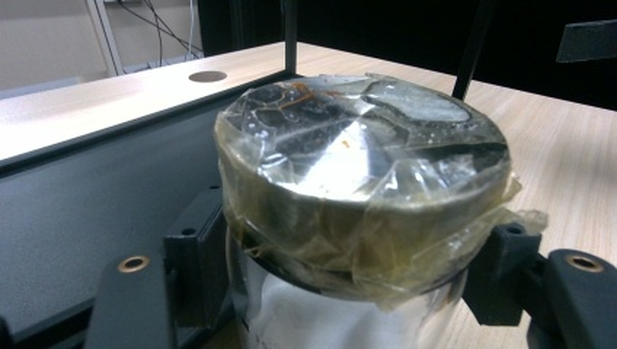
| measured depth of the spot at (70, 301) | 5.6 inches |
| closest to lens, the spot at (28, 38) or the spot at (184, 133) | The spot at (184, 133) |
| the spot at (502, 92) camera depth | 16.7 inches |
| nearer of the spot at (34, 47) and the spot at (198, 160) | The spot at (198, 160) |
